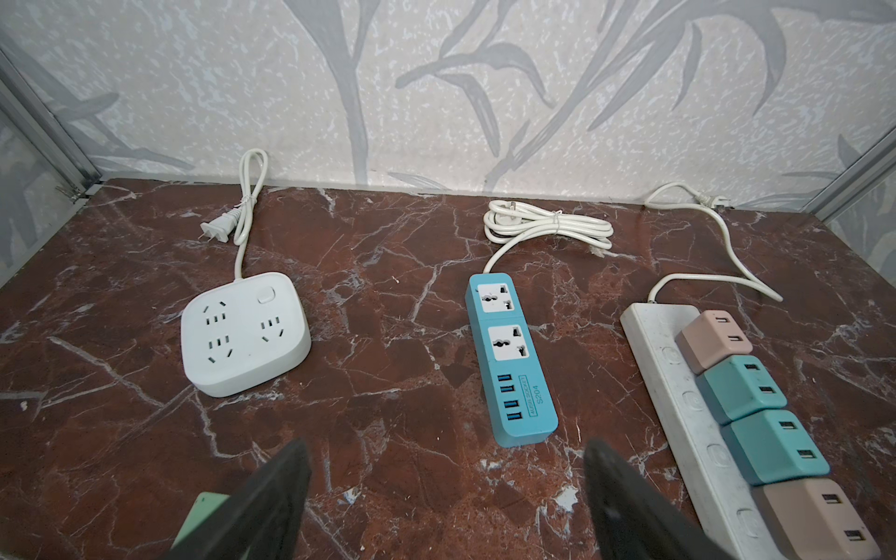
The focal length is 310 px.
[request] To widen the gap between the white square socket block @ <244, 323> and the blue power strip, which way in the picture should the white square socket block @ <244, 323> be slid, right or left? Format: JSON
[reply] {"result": "left"}
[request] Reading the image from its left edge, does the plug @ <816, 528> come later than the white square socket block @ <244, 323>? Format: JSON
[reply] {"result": "yes"}
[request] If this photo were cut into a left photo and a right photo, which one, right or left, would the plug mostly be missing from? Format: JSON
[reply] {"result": "left"}
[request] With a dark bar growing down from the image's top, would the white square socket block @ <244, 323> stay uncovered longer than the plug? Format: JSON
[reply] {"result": "no"}
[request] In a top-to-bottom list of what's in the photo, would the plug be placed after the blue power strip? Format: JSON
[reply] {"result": "yes"}
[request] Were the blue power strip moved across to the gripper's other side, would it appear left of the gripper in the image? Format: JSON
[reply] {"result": "yes"}
